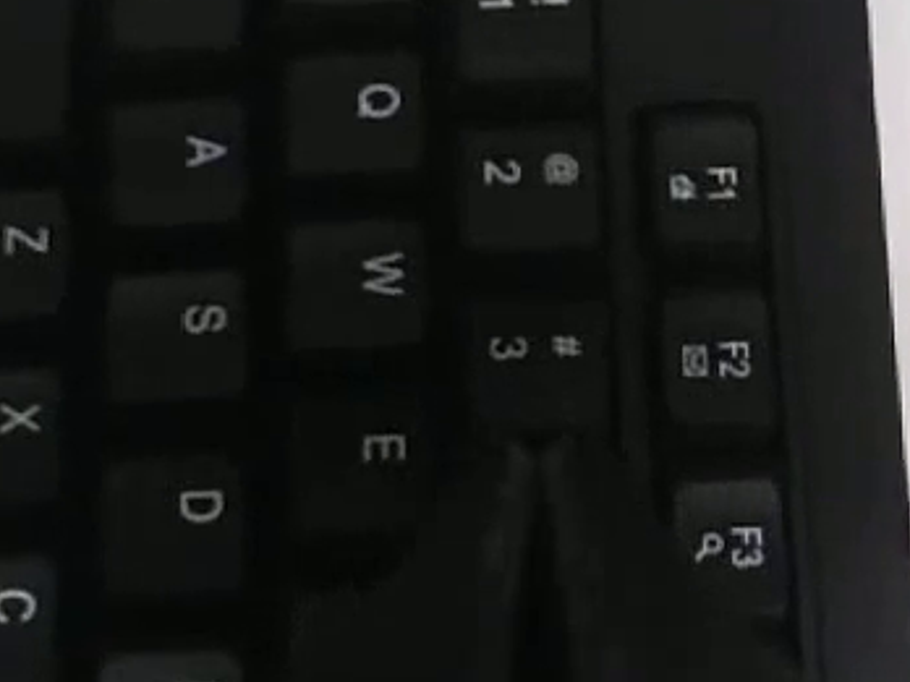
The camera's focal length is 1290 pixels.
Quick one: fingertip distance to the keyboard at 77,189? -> I'd put it at 66 millimeters.
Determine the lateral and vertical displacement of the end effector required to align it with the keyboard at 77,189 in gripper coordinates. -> It's 49 millimeters left and 30 millimeters up.
